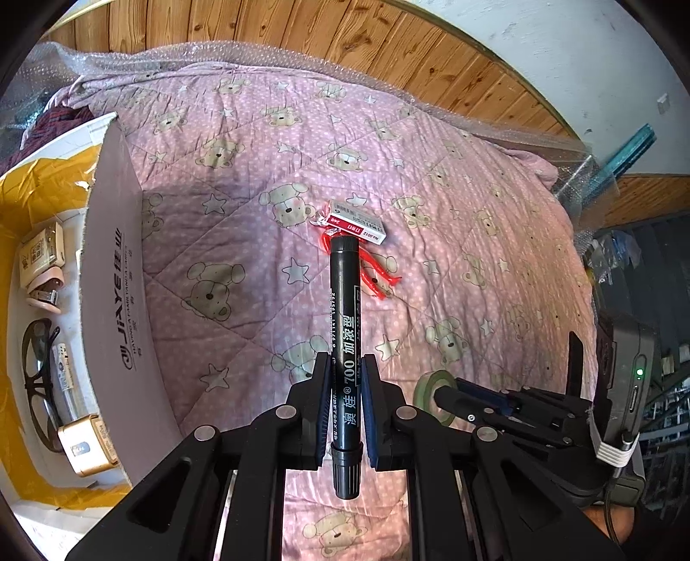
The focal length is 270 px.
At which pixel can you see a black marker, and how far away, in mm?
(345, 337), 115 mm

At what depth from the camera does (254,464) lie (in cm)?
5.5

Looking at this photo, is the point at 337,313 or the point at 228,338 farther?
the point at 228,338

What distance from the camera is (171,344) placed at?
0.204m

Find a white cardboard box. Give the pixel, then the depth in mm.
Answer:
(117, 275), 138 mm

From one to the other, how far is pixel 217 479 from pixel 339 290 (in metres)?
0.090

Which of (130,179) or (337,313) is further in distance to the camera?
(130,179)

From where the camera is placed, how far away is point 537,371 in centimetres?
36.4

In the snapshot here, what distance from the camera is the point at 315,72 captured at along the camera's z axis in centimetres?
39.0

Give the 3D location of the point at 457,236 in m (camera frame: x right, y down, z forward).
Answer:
(0.176, -0.087, 0.381)

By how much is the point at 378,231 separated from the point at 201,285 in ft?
0.645

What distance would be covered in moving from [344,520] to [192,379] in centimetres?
20.9

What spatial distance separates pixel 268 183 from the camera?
0.960ft

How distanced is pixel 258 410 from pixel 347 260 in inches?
6.82

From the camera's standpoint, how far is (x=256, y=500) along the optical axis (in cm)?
4.3

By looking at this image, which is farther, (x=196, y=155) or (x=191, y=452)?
(x=196, y=155)

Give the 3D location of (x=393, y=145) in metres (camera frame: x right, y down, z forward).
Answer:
(0.084, -0.253, 0.399)

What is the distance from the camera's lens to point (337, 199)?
0.320m

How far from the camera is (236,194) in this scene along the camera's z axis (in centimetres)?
27.3

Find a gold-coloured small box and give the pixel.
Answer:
(86, 444)
